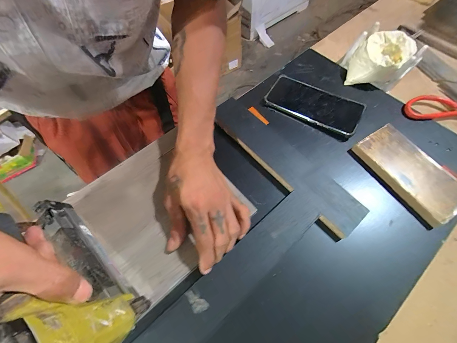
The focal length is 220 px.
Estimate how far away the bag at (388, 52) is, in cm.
41.0
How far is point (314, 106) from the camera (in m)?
0.383
